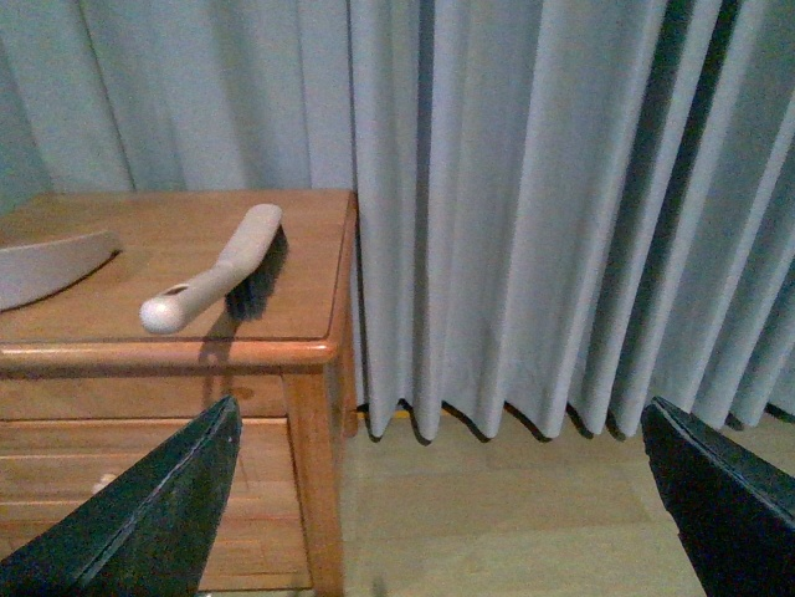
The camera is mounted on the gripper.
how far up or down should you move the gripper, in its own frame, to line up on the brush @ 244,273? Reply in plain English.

For the arm to point straight at the brush @ 244,273, its up/down shift in the tool frame is 11.5 cm down.

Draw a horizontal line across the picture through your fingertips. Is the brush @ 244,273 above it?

Yes.

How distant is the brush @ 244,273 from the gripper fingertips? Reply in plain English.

Measured at the fingertips, my distance to the brush @ 244,273 is 34.5 cm.

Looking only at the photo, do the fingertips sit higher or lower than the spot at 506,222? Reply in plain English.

The fingertips are lower in the photo.

